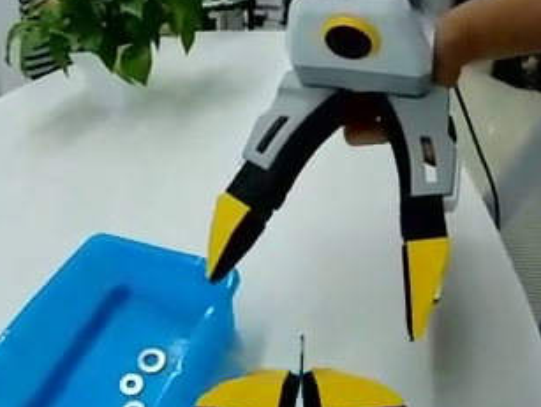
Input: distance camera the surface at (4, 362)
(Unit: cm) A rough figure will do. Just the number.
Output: 17
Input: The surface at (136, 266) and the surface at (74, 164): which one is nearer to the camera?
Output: surface at (136, 266)
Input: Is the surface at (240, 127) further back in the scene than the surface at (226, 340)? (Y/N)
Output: Y
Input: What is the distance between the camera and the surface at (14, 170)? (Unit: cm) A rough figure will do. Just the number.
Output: 48
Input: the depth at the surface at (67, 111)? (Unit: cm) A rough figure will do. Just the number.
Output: 71
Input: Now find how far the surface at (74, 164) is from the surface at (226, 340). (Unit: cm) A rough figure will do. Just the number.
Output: 38
